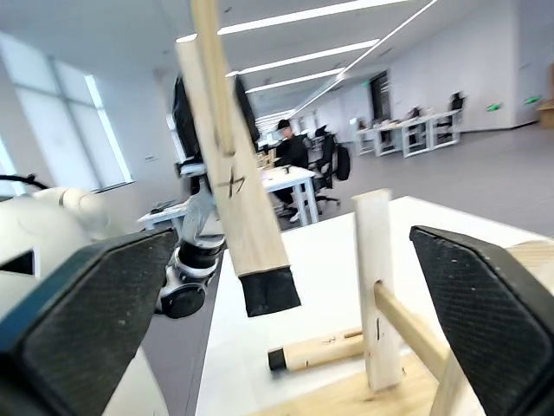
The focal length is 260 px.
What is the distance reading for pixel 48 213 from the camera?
0.883ft

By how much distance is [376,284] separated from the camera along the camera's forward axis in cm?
27.7

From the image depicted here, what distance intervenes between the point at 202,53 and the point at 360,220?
7.76 inches

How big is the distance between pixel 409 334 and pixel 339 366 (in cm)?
17.5

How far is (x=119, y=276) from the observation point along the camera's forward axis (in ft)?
0.221

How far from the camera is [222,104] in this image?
0.176 metres

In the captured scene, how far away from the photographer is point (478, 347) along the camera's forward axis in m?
0.065

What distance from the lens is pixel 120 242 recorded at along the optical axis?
7.0 centimetres

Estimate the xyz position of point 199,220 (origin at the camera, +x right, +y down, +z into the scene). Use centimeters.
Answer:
(-11.7, 0.1, 34.8)

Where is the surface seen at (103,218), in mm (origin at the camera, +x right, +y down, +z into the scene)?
(-225, -1, 321)

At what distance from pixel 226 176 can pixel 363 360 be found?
0.321m

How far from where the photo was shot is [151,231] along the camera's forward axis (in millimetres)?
87

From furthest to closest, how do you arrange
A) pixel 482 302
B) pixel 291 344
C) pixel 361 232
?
pixel 291 344 → pixel 361 232 → pixel 482 302

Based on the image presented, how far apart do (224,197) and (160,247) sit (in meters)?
0.110

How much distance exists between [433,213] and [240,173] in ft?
2.370

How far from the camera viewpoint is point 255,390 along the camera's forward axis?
1.214 ft

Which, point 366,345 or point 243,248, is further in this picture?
point 366,345

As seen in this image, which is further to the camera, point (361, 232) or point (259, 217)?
point (361, 232)

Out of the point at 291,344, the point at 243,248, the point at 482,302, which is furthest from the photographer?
the point at 291,344

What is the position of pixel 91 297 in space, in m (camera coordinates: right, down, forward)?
(-0.042, 0.017, 0.056)

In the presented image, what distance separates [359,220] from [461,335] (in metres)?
0.205

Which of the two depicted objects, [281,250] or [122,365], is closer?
[122,365]

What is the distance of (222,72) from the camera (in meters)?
0.167
